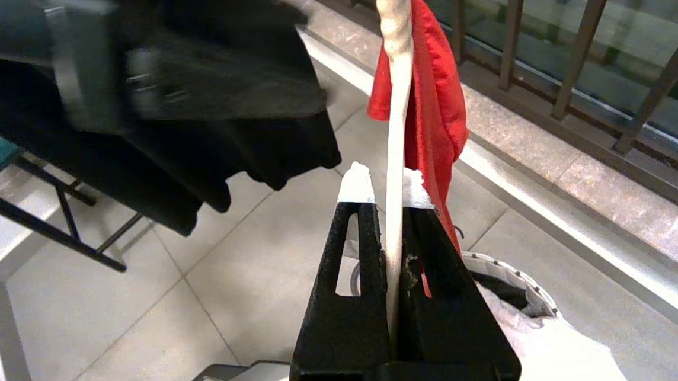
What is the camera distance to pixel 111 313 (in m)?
1.353

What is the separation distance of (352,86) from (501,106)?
0.641m

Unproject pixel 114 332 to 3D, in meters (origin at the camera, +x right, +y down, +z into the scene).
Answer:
(-0.771, 0.488, 1.313)

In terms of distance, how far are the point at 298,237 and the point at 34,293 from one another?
114.7 cm

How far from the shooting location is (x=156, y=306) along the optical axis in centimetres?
130.1

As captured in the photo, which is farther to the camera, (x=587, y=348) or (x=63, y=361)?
(x=63, y=361)

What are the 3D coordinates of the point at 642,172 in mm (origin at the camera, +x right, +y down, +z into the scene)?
(561, -34, 686)

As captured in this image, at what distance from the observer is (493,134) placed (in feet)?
2.810

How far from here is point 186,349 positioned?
1.191 meters

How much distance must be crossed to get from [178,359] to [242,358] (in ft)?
0.745

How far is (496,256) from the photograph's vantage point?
1.006 m

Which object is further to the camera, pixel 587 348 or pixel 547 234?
pixel 547 234

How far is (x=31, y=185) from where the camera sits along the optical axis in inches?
57.22

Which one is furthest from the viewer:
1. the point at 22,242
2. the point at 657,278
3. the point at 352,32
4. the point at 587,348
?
the point at 22,242

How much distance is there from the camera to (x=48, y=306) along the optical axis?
1.469 m

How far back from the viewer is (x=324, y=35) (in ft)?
3.845

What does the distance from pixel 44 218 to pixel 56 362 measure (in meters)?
0.555
